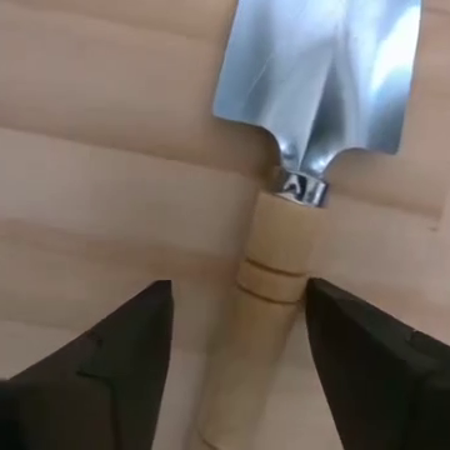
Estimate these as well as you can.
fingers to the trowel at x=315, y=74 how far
2.3 in.
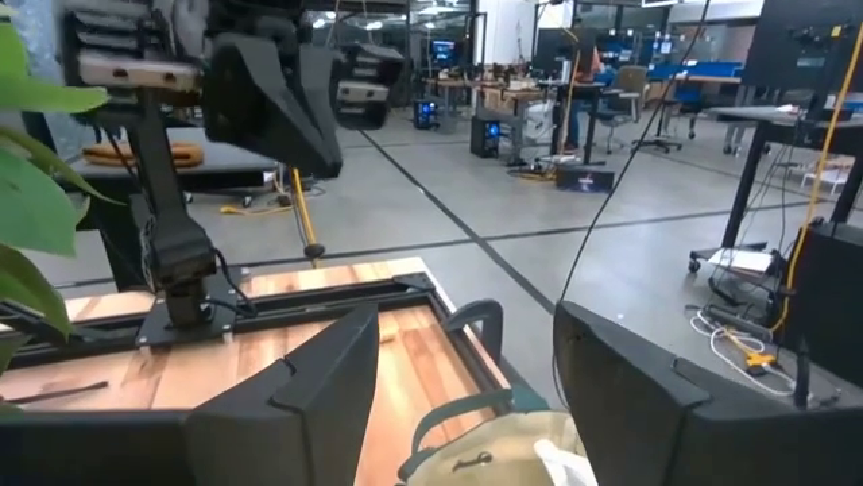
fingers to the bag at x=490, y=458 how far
10.0 in.
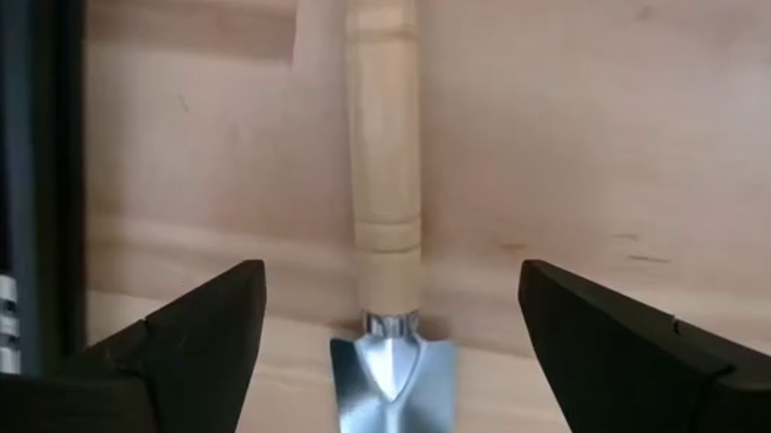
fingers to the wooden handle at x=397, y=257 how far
0.4 in.
